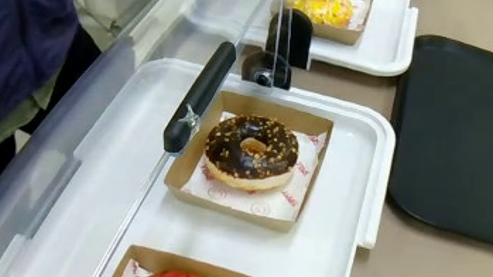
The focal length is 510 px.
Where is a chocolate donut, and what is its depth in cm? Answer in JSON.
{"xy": [252, 153], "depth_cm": 50.5}
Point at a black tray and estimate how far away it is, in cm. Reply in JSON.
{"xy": [489, 167], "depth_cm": 55.6}
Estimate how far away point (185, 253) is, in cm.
45.4
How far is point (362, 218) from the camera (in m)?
0.476
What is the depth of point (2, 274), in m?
0.407
